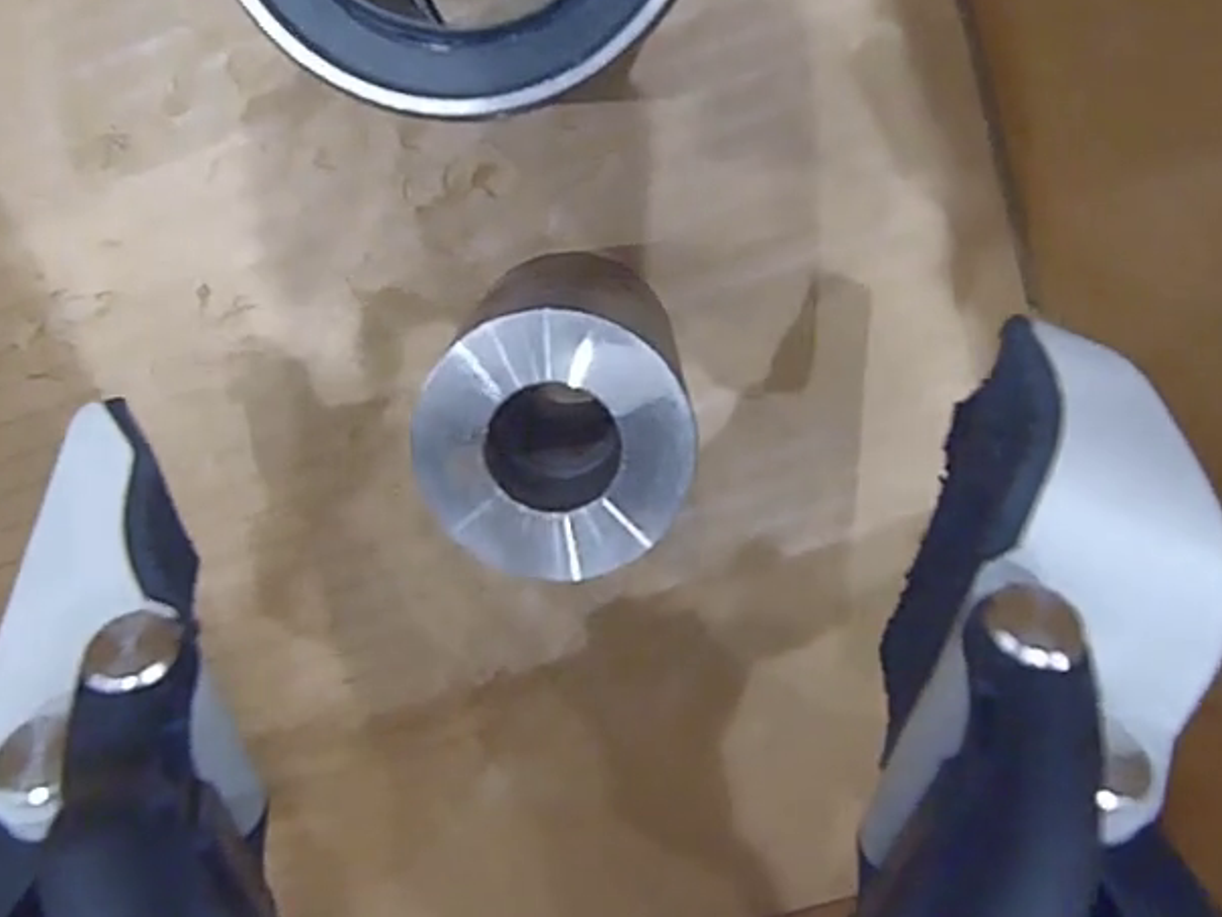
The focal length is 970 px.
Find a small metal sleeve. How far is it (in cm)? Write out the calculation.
Location: (559, 444)
Edges: (413, 461), (682, 386)
Size in the image = sqrt((682 - 413)^2 + (461 - 386)^2) = 279 px
Real size: about 3.7 cm
Distance from the camera = focal length * real size / size in the image = 970 * 3.7 / 279 = 12.9 cm
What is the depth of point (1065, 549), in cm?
8.4
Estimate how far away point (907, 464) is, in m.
0.18
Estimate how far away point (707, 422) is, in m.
0.18
